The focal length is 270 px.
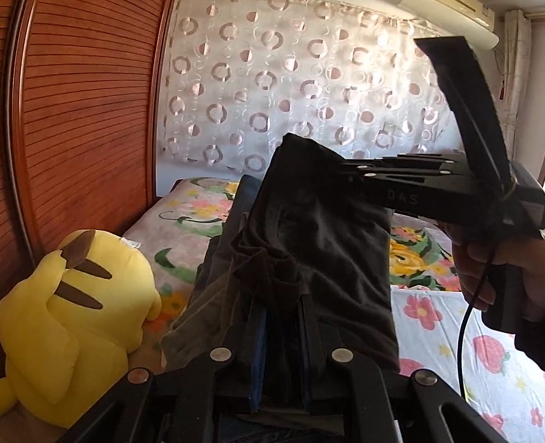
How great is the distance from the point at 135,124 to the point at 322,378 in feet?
3.19

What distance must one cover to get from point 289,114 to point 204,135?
60.0 cm

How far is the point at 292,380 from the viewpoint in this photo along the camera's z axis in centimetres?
9.6

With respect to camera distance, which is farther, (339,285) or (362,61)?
(362,61)

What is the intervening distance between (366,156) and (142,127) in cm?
149.2

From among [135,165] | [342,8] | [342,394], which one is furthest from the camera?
[342,8]

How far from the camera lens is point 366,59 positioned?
1523 mm

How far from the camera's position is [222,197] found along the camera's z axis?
106.0 cm

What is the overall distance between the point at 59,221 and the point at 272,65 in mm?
1570

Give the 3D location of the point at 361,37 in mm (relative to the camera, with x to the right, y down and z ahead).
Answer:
(578, -1250, 1455)

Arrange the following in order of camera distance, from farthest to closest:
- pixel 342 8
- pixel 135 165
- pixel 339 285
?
1. pixel 342 8
2. pixel 135 165
3. pixel 339 285

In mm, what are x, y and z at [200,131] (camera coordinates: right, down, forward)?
(-509, -634, 1792)

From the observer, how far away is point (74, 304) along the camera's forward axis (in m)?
0.32

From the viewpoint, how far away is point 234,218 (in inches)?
9.38

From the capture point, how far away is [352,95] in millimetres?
1645

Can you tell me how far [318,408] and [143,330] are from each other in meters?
0.49

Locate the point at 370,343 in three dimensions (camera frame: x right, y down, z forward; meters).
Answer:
(0.054, 0.067, 0.132)

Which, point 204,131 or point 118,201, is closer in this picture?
point 118,201

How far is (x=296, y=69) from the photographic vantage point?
1.59 m

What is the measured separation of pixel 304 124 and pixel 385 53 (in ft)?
2.58

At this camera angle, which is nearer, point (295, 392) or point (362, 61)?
point (295, 392)

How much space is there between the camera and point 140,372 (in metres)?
0.06

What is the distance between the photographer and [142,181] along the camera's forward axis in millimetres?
958
